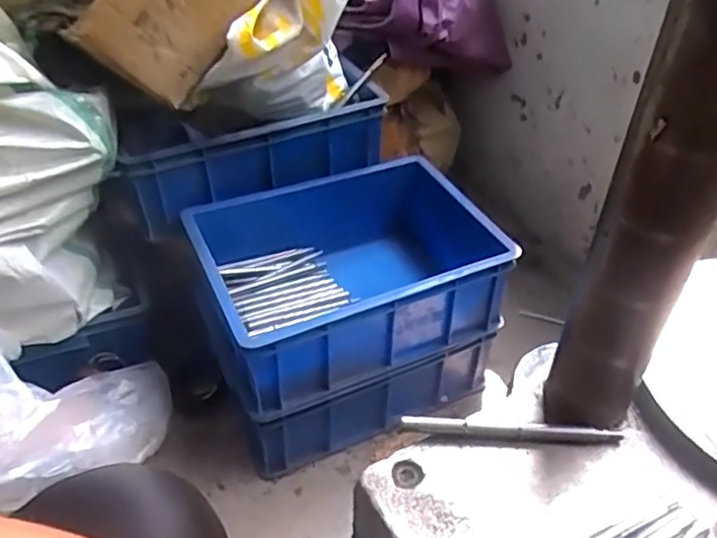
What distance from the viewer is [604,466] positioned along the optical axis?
1.514 ft

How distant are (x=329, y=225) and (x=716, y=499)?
73.5 cm

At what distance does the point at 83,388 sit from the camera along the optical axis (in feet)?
2.688

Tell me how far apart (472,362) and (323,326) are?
0.290 m

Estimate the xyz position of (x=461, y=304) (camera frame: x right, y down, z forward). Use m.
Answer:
(0.143, 0.050, 0.907)

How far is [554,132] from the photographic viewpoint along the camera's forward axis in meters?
1.192

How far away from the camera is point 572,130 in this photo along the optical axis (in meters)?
1.164

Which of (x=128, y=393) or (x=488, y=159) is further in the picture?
(x=488, y=159)

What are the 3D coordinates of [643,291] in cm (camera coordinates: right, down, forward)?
(18.0, 1.4, 40.4)

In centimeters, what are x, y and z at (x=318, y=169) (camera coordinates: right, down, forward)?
(-6.0, -15.2, 101.5)

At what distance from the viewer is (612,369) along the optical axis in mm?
441

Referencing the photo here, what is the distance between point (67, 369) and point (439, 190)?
0.633 metres

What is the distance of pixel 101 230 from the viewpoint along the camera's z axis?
105.3 centimetres

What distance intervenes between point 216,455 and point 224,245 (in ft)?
1.011

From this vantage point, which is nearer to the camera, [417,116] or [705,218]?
[705,218]

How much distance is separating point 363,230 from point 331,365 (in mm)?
317

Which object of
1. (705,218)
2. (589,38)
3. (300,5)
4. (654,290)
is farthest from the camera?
(589,38)

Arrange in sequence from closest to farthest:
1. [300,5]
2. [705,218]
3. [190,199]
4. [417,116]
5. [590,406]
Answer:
[705,218] < [590,406] < [300,5] < [190,199] < [417,116]

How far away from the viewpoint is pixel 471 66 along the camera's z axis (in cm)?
129.9

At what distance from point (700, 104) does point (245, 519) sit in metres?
0.796

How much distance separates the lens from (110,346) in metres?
1.017

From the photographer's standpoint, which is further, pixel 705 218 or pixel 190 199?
pixel 190 199

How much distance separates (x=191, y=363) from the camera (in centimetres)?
106.7
